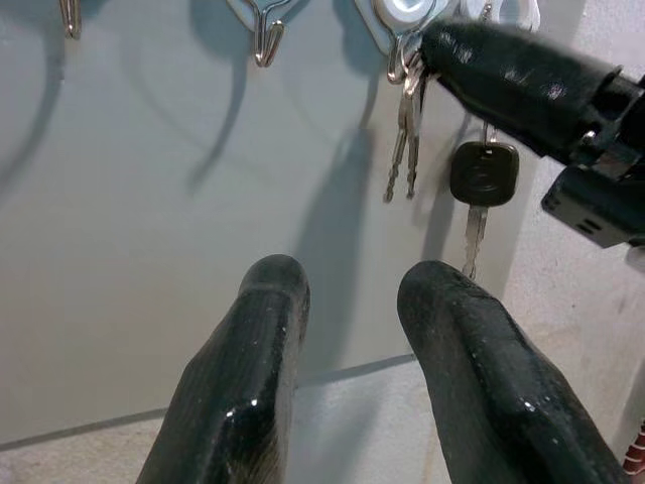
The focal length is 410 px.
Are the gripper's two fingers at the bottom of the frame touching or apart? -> They're apart, with a clear gap between them.
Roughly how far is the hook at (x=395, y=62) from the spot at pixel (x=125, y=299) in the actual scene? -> 156 millimetres
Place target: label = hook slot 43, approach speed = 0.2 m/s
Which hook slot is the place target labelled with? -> The place target is hook slot 43.
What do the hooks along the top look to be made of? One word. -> Metal
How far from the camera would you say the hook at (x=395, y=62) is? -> 191 millimetres
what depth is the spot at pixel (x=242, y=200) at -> 182 millimetres
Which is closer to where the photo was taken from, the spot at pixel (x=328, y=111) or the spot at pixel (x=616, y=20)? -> The spot at pixel (x=328, y=111)
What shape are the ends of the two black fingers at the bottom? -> Rounded, blunt tips
